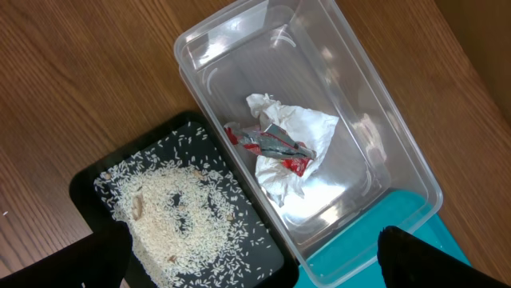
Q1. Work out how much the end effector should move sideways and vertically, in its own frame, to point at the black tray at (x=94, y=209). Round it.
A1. 8 inches left; 6 inches down

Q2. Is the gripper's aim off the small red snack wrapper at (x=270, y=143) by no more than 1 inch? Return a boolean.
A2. false

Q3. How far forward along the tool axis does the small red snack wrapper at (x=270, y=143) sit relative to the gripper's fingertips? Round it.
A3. 7 inches

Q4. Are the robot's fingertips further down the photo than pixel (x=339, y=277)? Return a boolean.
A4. false

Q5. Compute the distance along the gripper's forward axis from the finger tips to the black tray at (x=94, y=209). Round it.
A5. 8 inches

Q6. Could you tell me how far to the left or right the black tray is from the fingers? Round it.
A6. 8 inches left

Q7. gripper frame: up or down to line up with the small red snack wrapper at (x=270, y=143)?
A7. down

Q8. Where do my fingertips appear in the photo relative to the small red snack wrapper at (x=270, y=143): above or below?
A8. below

